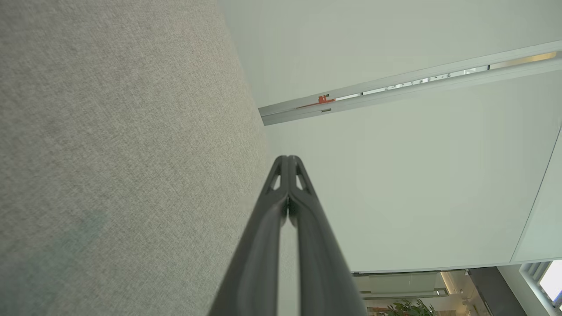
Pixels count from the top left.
the slim metal-edged strip at (394, 85) camera distance (centimeters) = 65.7
straight-line distance the slim metal-edged strip at (394, 85) to pixel (296, 137) (centimeters) = 36.0
farthest of pixel (385, 135) and pixel (171, 188) = pixel (385, 135)
far object pixel (296, 137) vs pixel (170, 120) = pixel (296, 137)
depth reading for pixel (493, 134) (centimeters) = 67.4
estimated depth of pixel (324, 84) (centimeters) = 69.2
